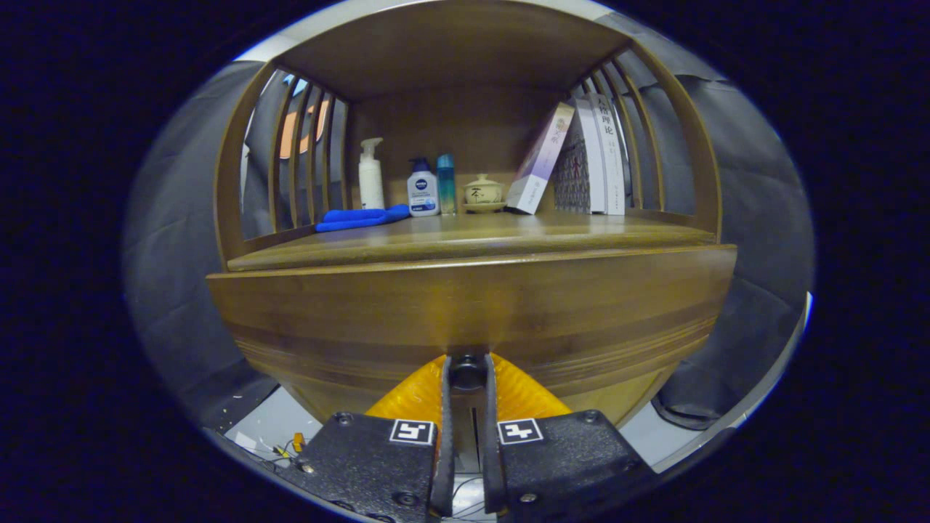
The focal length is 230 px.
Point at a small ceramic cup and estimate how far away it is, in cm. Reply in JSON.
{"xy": [482, 191], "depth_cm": 40.0}
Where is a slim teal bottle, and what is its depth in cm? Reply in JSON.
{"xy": [444, 162], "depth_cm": 41.6}
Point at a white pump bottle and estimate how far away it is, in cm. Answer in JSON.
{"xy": [369, 165], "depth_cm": 38.1}
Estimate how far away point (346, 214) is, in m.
0.345
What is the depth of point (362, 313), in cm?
14.5
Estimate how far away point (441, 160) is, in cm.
41.5
